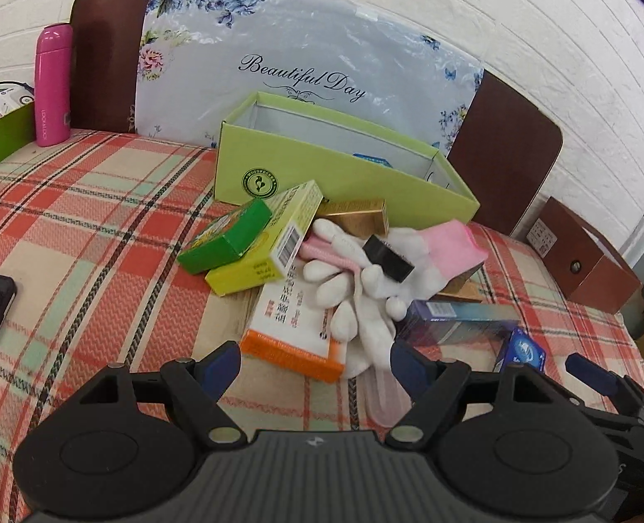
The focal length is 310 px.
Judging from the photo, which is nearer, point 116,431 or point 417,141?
point 116,431

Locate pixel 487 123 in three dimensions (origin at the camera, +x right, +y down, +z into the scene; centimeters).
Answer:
(25.3, -21.2, 38.9)

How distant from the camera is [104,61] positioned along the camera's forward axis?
0.994 ft

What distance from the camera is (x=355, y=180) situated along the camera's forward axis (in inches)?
11.31

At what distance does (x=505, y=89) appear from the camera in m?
0.351

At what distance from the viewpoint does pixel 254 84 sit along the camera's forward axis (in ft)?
1.176

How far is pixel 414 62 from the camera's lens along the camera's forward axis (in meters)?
0.338

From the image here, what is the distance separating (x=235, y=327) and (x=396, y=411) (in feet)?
0.426

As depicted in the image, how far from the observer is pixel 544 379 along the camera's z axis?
0.243 ft

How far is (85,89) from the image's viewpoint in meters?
0.324

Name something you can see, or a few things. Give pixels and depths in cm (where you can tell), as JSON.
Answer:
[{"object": "small green carton", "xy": [226, 238], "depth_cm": 19.8}, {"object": "gold box", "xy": [357, 215], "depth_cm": 27.6}, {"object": "green tray", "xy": [8, 134]}, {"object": "yellow carton", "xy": [274, 238], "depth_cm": 20.5}, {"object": "small black block", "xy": [388, 259], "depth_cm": 24.7}, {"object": "orange-edged white carton", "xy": [296, 334], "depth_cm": 18.8}]

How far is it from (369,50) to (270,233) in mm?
297

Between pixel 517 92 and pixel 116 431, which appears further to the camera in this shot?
pixel 517 92

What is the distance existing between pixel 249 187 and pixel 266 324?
6.44 inches

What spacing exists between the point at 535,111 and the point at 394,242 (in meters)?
0.369

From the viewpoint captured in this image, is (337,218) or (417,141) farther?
(417,141)

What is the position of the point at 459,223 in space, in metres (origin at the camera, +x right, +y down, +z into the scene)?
(0.138, -0.039, 0.287)

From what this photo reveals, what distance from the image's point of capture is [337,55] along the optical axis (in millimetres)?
336
